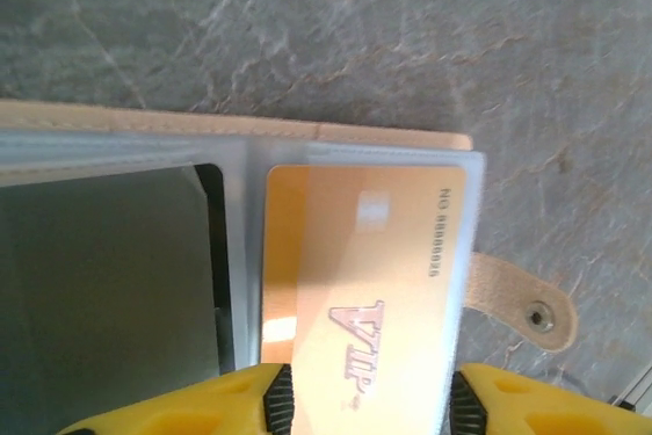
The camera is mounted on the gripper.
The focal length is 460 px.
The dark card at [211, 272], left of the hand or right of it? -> Left for the dark card at [211, 272].
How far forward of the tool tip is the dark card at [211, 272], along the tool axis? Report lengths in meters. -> 0.016 meters or so.
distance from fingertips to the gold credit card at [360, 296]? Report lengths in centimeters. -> roughly 2.7 centimeters
